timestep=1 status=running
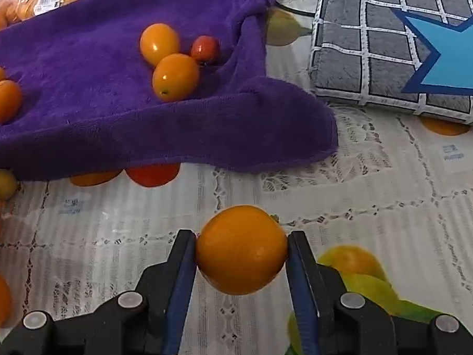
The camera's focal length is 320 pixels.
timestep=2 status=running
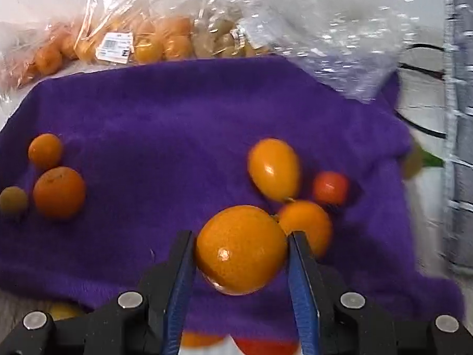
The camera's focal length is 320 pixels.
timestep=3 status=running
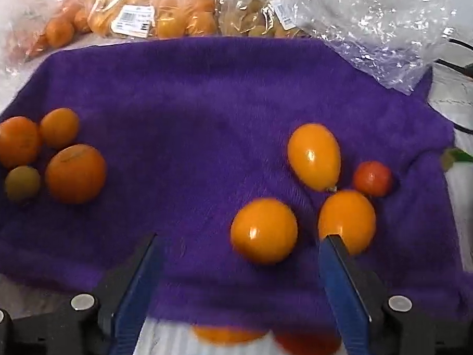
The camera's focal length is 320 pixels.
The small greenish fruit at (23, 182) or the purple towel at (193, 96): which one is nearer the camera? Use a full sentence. Of the small greenish fruit at (23, 182) and the purple towel at (193, 96), the one in front from the camera's view is the small greenish fruit.
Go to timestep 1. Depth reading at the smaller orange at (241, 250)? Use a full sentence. Relative to the camera, the smaller orange at (241, 250) sits at a depth of 102 millimeters.
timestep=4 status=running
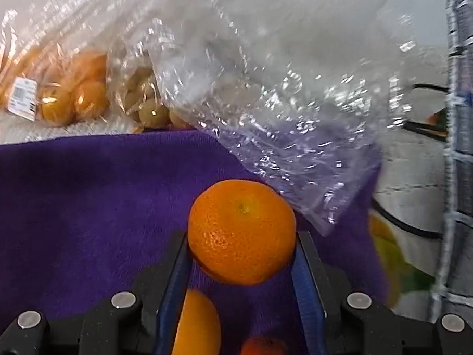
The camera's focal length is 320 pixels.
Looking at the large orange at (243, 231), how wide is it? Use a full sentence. The estimated width of the large orange at (243, 231) is 37 millimeters.
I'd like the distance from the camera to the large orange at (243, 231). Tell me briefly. The large orange at (243, 231) sits 103 millimeters from the camera.
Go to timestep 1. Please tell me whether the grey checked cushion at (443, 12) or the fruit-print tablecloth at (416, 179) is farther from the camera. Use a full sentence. Measured from the camera, the farther of the grey checked cushion at (443, 12) and the fruit-print tablecloth at (416, 179) is the grey checked cushion.
